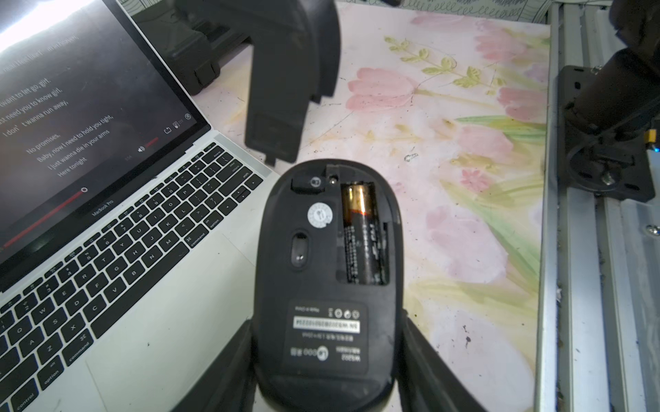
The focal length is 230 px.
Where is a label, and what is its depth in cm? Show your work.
Pixel: (328, 324)
Opposite edges: (285, 332), (367, 339)
Span in the image = √((367 - 285)² + (339 - 332)²) = 82 px
Real span ≈ 2.7 cm
Distance = focal length · real span / span in the image = 230 · 2.7 / 82 = 7.6 cm
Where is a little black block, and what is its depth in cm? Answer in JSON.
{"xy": [303, 182], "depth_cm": 9.9}
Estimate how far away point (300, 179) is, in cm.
10.0
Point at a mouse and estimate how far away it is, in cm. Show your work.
Pixel: (328, 285)
Opposite edges: (255, 282), (402, 289)
Span in the image = √((402 - 255)² + (289 - 282)²) = 147 px
Real span ≈ 5.4 cm
Distance = focal length · real span / span in the image = 230 · 5.4 / 147 = 8.4 cm
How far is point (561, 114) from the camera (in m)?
0.28
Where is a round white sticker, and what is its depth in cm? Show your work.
Pixel: (319, 215)
Opposite edges: (309, 223), (329, 207)
Span in the image = √((329 - 309)² + (223 - 207)²) = 26 px
Real span ≈ 1.0 cm
Distance = focal length · real span / span in the image = 230 · 1.0 / 26 = 8.8 cm
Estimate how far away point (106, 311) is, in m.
0.20
